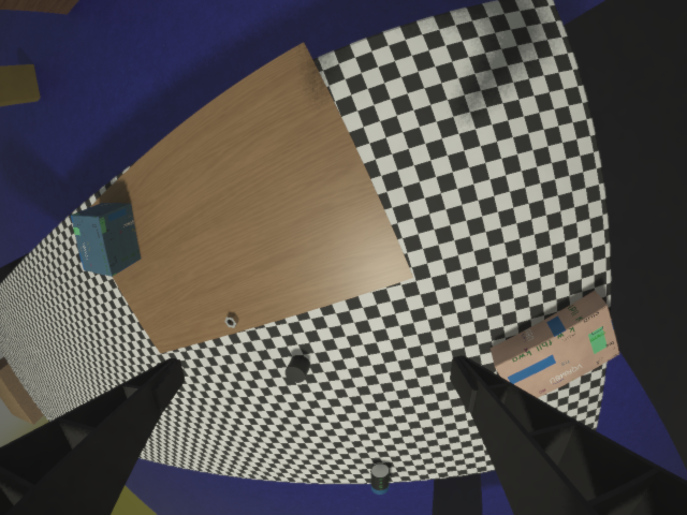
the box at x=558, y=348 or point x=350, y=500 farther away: Point x=350, y=500
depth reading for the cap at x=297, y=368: 33.6 cm
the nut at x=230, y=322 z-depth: 35.5 cm
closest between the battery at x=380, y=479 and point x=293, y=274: Point x=293, y=274
